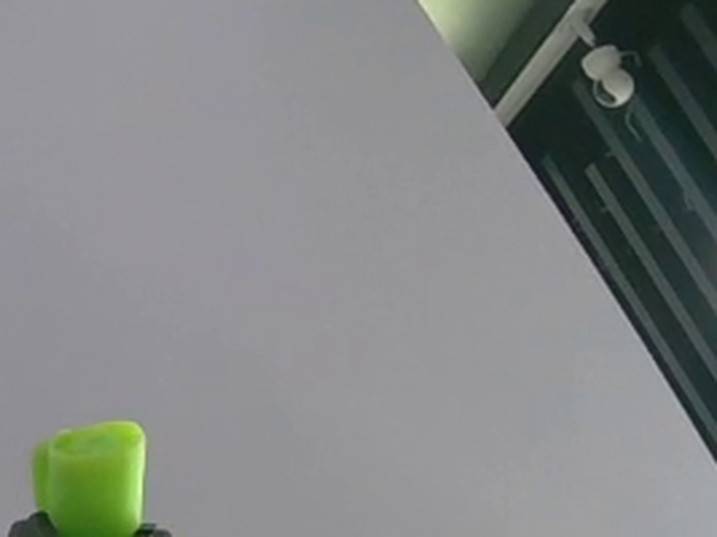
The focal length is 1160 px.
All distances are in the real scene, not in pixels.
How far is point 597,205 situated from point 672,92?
0.45 metres

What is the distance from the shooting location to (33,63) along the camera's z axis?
3.073ft

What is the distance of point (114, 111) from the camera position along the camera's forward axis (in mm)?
937

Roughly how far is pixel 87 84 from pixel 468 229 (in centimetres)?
32.8

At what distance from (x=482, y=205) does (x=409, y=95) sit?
10.9 cm

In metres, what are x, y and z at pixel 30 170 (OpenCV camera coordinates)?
(-0.263, -0.080, 0.910)

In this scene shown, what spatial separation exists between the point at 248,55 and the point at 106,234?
19.3cm

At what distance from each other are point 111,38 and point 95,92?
4.9 cm

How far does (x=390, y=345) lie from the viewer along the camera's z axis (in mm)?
921

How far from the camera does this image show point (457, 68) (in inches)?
39.59

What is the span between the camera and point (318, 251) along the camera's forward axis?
93.3 cm

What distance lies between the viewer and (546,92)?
2.93 meters

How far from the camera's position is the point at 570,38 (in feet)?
8.74

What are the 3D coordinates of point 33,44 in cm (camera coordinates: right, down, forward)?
(-26.7, -18.5, 94.2)

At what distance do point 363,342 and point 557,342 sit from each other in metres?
0.15

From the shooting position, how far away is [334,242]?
937 mm

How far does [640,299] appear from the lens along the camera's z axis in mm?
2997

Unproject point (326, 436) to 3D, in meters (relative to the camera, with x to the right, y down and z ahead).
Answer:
(-0.027, 0.129, 0.890)
